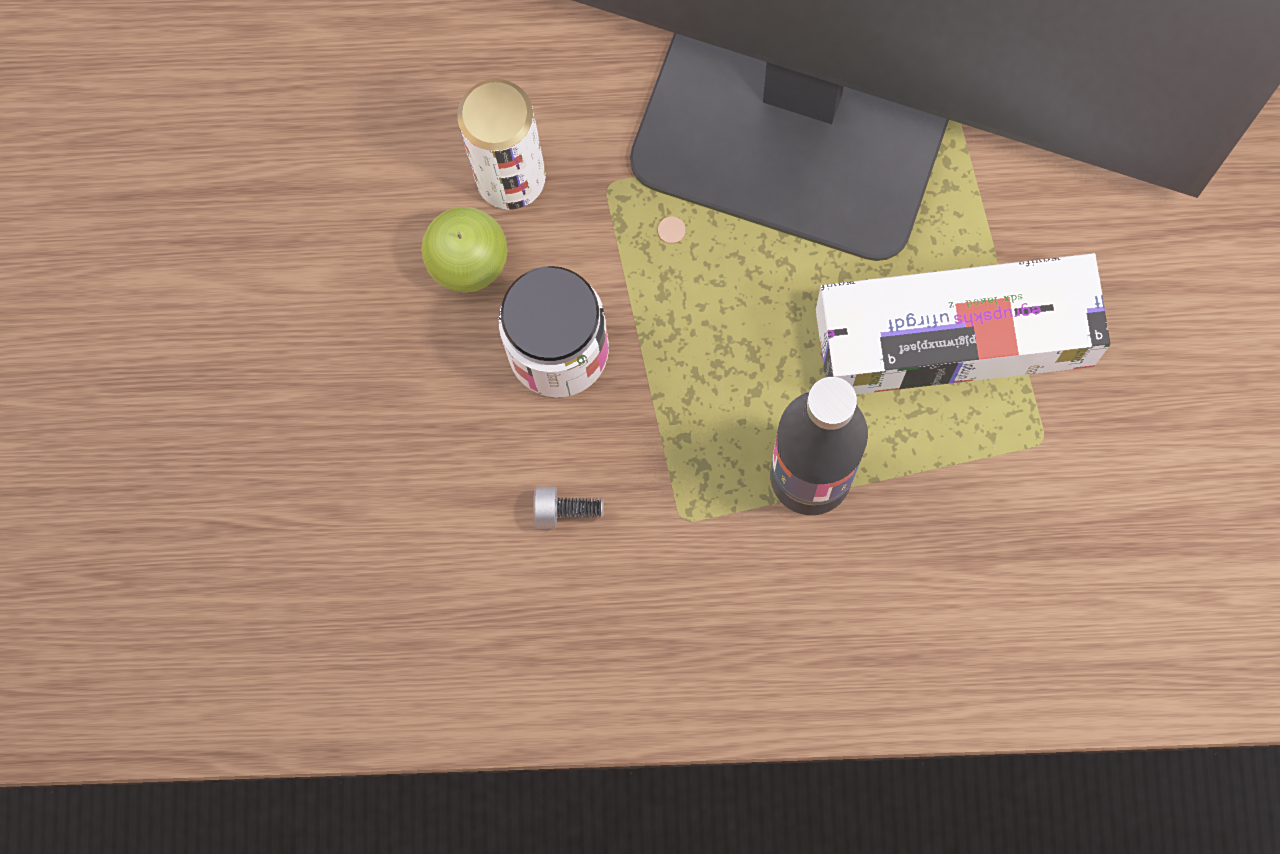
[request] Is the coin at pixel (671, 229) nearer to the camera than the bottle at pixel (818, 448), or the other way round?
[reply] bottle
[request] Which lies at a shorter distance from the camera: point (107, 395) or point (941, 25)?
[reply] point (941, 25)
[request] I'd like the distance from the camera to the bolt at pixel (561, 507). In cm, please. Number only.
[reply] 148
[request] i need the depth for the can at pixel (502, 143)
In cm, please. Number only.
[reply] 142
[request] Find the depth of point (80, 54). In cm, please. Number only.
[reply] 159
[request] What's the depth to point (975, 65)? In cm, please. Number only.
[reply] 134
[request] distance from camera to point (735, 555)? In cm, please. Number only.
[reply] 149
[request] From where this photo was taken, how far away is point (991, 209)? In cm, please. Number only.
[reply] 154
